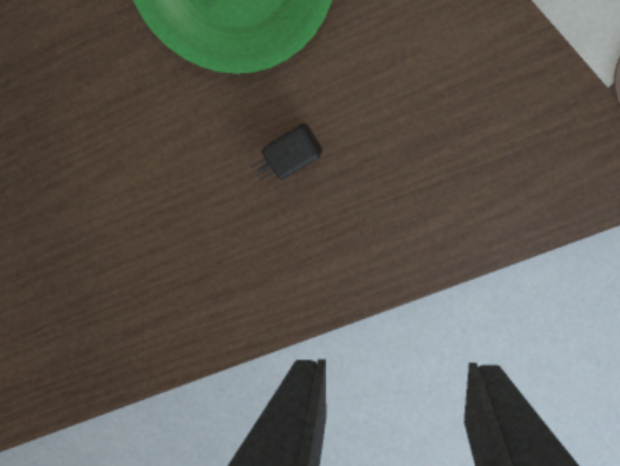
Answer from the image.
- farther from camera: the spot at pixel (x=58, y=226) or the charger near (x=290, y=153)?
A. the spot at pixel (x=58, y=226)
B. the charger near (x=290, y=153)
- A
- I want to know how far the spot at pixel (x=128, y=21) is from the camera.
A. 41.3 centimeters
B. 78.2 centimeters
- A
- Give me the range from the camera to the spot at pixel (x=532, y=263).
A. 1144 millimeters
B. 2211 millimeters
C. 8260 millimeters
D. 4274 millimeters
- A
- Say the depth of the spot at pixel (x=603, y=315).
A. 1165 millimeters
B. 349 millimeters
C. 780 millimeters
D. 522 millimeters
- A
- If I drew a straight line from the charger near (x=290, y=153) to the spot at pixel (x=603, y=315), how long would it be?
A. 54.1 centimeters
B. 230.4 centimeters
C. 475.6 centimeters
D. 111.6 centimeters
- D
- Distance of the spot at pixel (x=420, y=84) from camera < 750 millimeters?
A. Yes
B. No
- A
